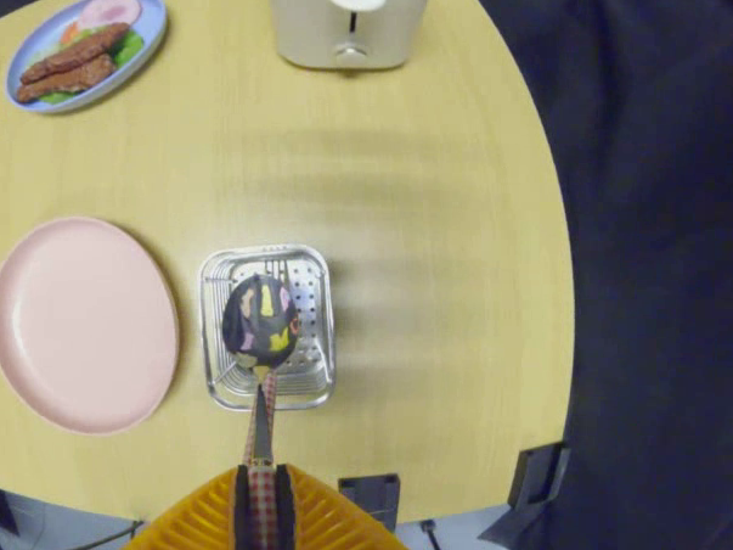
**How much distance separates the camera from the pink plate at 82,324?**
It's roughly 27.3cm from the lens.

**Identify whichever of the spoon at 260,320 and pixel 495,477 lies farther from the camera.**
Pixel 495,477 is further away.

**What's the z-distance of pixel 376,366 from the camera?**
It's about 31.6cm away.

**Let me check the distance from pixel 495,477 to the pink plate at 82,324.**
Roughly 43.1cm.

**Depth difference? pixel 423,45 vs. pixel 75,349.**
By about 7.1cm.

**For this photo, is pixel 313,274 or pixel 4,509 closer to the camera?**
Pixel 313,274 is closer to the camera.

**How far away does the table at 389,217 sit from the point where this was shot?**
Around 32.5cm.

**Give me the range from the camera to pixel 500,377.**
33.2cm.

